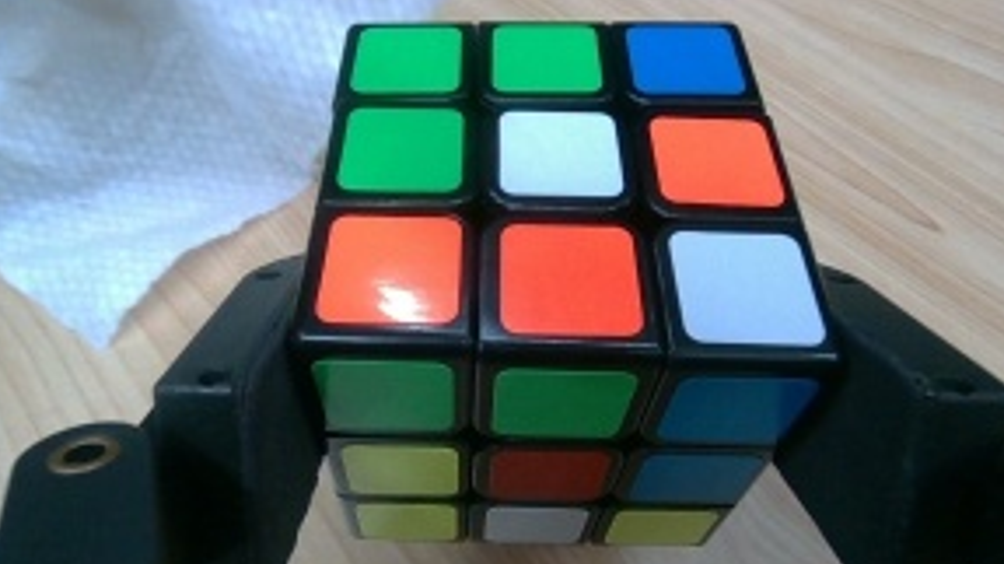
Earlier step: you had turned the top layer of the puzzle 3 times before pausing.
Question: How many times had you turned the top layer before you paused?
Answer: I had turned the top layer 3 times.

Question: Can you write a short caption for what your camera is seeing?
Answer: A scrambled puzzle cube sits between two black gripper fingers above a wood-grain surface.

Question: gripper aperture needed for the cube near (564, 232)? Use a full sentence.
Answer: To grasp the cube near (564, 232), the gripper must open about 4.8 cm.

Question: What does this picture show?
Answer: It shows a mixed-up 3x3 puzzle cube with colourful stickers between my black gripper fingers, with a white textured sheet lying on the wood-grain surface behind it.

